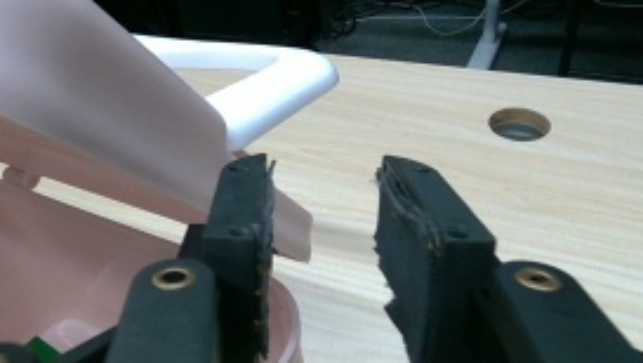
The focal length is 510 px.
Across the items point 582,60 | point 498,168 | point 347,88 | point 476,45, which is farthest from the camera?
point 476,45

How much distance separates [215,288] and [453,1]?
221.5 centimetres

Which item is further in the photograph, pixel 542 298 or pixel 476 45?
pixel 476 45

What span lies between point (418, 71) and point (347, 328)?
1.023 feet

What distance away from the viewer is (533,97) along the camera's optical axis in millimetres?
485

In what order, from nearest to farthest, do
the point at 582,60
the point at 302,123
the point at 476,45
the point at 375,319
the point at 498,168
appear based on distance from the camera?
the point at 375,319, the point at 498,168, the point at 302,123, the point at 582,60, the point at 476,45

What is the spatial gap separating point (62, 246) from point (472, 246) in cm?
25.8

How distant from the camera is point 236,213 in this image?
0.07 m

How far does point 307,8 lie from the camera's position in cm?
185.3

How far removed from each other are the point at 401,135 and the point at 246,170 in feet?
1.25

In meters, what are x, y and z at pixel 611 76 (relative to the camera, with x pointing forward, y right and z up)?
(1.575, 0.854, 0.312)

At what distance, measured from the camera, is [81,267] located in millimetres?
283

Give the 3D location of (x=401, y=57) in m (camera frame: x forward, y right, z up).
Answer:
(1.806, 0.277, 0.434)

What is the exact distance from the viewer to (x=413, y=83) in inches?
20.60

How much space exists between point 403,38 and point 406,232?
190.3 cm

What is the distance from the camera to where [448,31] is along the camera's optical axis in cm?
189.4

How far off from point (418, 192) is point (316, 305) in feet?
0.84

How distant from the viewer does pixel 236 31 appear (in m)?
1.83

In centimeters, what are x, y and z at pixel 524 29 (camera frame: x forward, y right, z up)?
(184.1, 70.8, 53.6)

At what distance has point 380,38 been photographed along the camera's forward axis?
1.92 metres

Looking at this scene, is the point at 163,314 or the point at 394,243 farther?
the point at 394,243

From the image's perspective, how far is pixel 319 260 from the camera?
0.36 m

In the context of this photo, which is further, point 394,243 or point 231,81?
point 231,81
